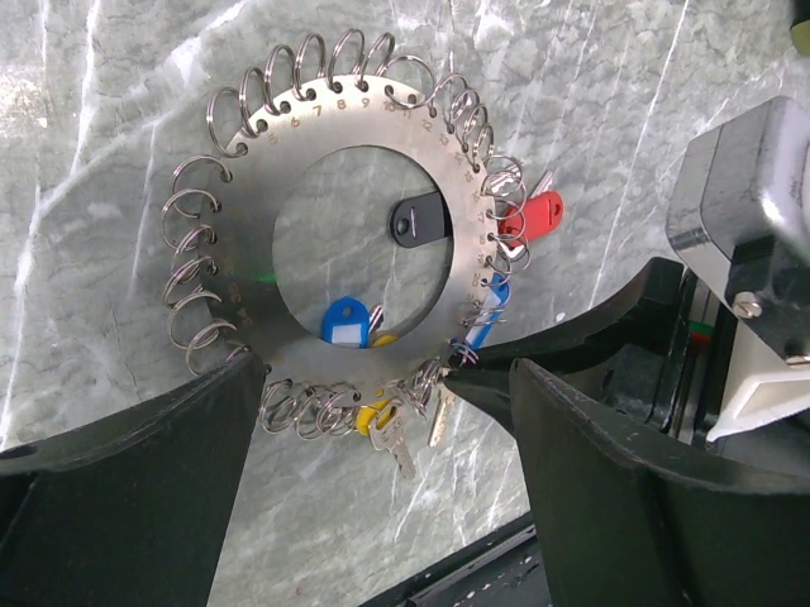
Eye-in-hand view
**Suppose someone mistakenly exchanged the positions of the red key seen at <544, 209> and the silver key seen at <386, 436>. Would the red key seen at <544, 209> end up on the left or right of the silver key seen at <386, 436> from this camera's view?
A) left
B) right**
A) left

**To crop away whatever lies beyond the red key seen at <544, 209>, on the side opposite the silver key seen at <386, 436>, which edge of the image would you trim, right or left?
A) right
B) left**
A) right

